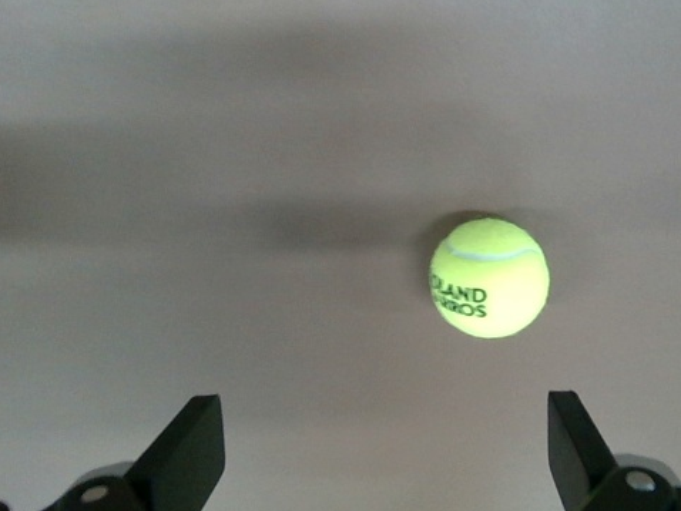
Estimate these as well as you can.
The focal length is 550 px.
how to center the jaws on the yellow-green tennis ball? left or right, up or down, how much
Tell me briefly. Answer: It needs 0.049 m right and 0.007 m up.
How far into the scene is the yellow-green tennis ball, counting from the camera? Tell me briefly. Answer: Estimated at 0.295 m.
